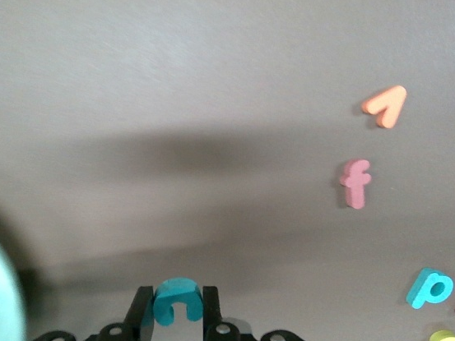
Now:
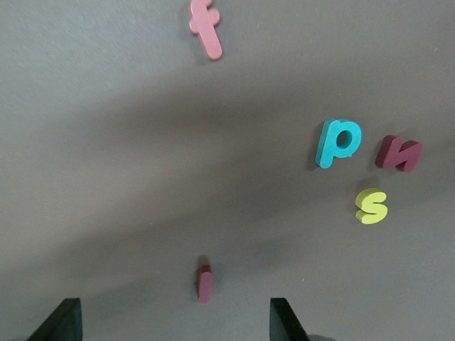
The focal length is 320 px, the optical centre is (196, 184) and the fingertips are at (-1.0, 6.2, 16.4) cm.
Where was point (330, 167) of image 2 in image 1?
[419, 308]
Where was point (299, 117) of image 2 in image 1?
[403, 261]
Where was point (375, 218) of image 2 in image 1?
out of view
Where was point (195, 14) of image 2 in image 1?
[352, 175]
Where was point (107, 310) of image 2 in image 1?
out of view
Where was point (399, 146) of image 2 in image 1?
out of view
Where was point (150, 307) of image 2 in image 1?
out of view
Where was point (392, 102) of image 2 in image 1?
out of view
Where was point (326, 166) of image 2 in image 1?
[417, 307]
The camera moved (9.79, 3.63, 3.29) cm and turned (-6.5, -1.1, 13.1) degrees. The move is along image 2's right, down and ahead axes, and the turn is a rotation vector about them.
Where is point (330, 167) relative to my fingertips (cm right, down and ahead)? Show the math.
Match in image 1: (419, 308)
Lens distortion: small
With the camera's turn undone = (419, 308) rotated by (6.5, 1.1, -13.1) degrees = (440, 217)
Disparity in x = 440 − 330 = 110 px
Pixels from centre = 440 − 196 = 244 px
Depth = (focal length × move right − pixels from centre × move ahead) ÷ disparity = (320 × 9.79 − 244 × 3.29) ÷ 110 = (3132.8 − 802.76) ÷ 110 = 2330.04 ÷ 110 = 21.2 cm
Right of the camera = (x − centre x) × depth ÷ focal length = (330 − 196) × 21.2 ÷ 320 = 8.9 cm
Down from the camera = (y − centre y) × depth ÷ focal length = (167 − 184) × 21.2 ÷ 320 = -1.1 cm
From the fingertips = (right, down, depth) − fingertips = (8.9, -1.1, 21.2) − (-1.0, 6.2, 16.4) = (9.9, -7.3, 4.8) cm
Would the fingertips close on that exact spot? no
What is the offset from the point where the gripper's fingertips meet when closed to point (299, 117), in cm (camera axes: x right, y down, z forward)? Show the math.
Match in image 1: (403, 261)
Lens distortion: small
With the camera's turn undone = (403, 261) rotated by (6.5, 1.1, -13.1) degrees = (417, 175)
Disparity in x = 417 − 299 = 118 px
Pixels from centre = 417 − 196 = 221 px
Depth = (focal length × move right − pixels from centre × move ahead) ÷ disparity = (320 × 9.79 − 221 × 3.29) ÷ 118 = (3132.8 − 727.09) ÷ 118 = 2405.71 ÷ 118 = 20.4 cm
Right of the camera = (x − centre x) × depth ÷ focal length = (299 − 196) × 20.4 ÷ 320 = 6.6 cm
Down from the camera = (y − centre y) × depth ÷ focal length = (117 − 184) × 20.4 ÷ 320 = -4.3 cm
From the fingertips = (right, down, depth) − fingertips = (6.6, -4.3, 20.4) − (-1.0, 6.2, 16.4) = (7.6, -10.5, 4.0) cm
Would the fingertips close on that exact spot? no
